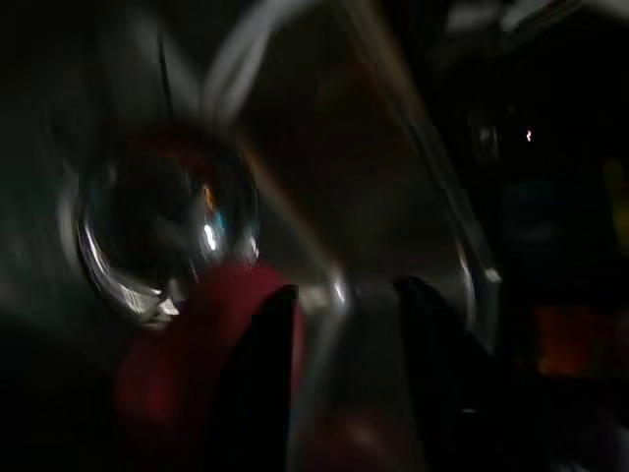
Could you estimate how far the spot at column 330, row 240 is from the camera? Answer in a sentence. I'd say 16.9 inches.
Give me the depth of the spot at column 442, row 306. Tell me briefly. Around 3.4 inches.
Find the depth of the spot at column 355, row 304. Tell me briefly. Somewhere near 17.7 inches.
I need the actual distance from the spot at column 330, row 240 to the spot at column 420, row 270, not the on-screen one. Tell me briefly. 4.5 inches
Judge whether the spot at column 353, row 258 lies more than 10 inches away from the camera. Yes.
i need the depth for the spot at column 348, row 258
Answer in a sentence. It's about 17.3 inches away.
Give me the direct distance from the spot at column 355, row 304 to the spot at column 353, row 258. Tell me briefly. Best guess: 2.1 inches.
